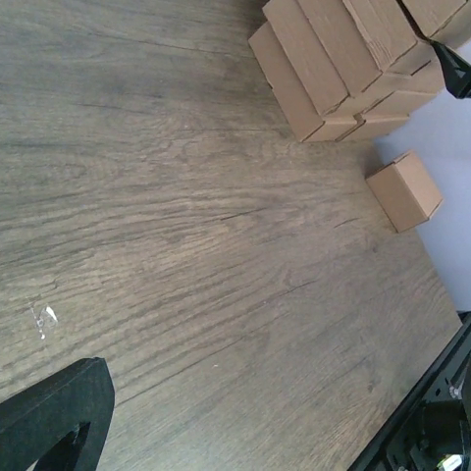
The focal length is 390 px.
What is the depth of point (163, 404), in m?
0.310
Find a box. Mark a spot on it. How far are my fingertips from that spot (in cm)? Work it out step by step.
Where the fingertips would meet: at (288, 378), depth ~ 9.5 cm
Box: at (402, 185), depth ~ 62.7 cm
Forward = object depth - fingertip depth = 62.7 - 9.5 = 53.2 cm
Right of the fingertips ~ 19.1 cm
Down from the fingertips ~ -12.1 cm
Distance = sqrt(forward**2 + right**2 + down**2) = sqrt(53.2**2 + 19.1**2 + (-12.1)**2) = 57.8 cm
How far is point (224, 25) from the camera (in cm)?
56.6
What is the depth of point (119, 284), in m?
0.323
